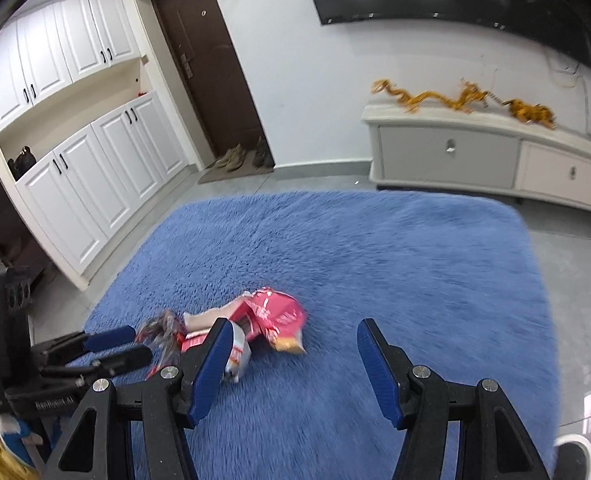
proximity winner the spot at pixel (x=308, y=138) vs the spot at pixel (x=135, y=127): The spot at pixel (x=308, y=138)
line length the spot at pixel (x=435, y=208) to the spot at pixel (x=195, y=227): 31.6 cm
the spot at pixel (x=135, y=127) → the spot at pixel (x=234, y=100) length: 80.7 cm
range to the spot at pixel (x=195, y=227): 34.6 cm
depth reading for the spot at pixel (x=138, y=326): 23.0 cm
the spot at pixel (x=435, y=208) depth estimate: 23.8 cm
